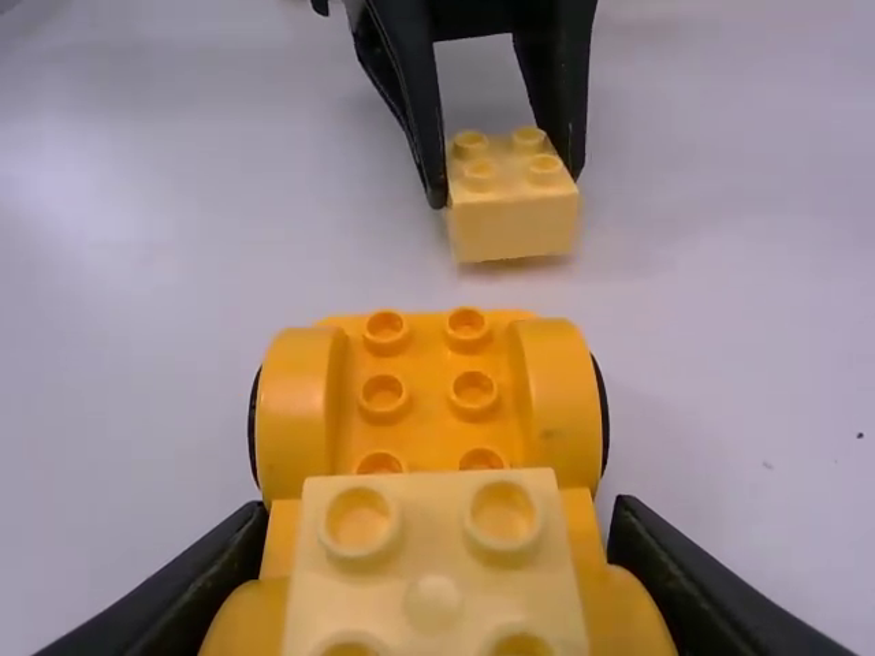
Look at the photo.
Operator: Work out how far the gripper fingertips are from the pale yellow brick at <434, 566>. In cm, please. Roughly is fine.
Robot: 3
